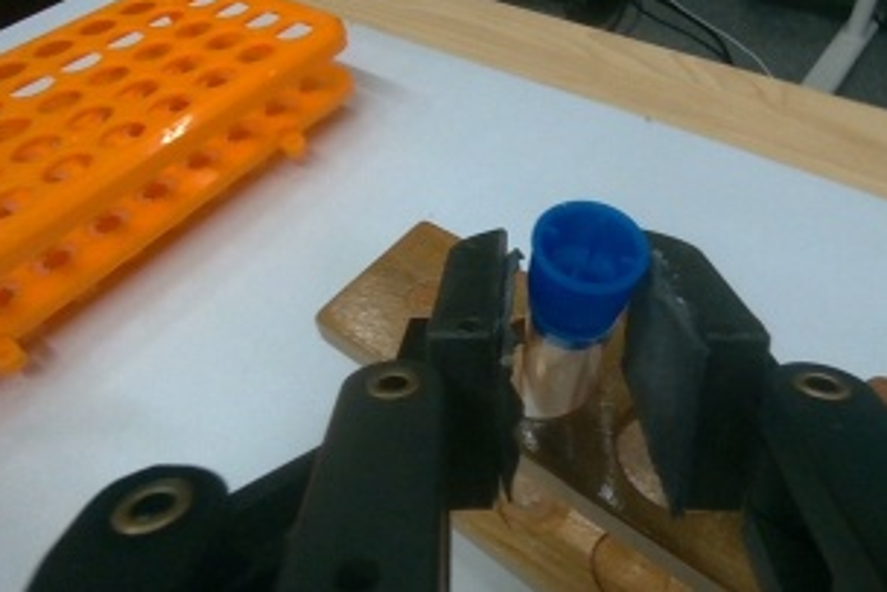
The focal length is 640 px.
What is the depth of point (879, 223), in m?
0.256
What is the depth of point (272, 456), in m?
0.201
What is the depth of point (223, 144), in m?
0.276
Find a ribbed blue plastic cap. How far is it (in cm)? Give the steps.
Location: (590, 246)
Edges: (560, 337), (605, 204)
Size in the image = √((605 - 560)² + (337 - 204)²) = 140 px
Physical size ≈ 1.7 cm
Depth = focal length · physical size / size in the image = 640 · 1.7 / 140 = 7.8 cm
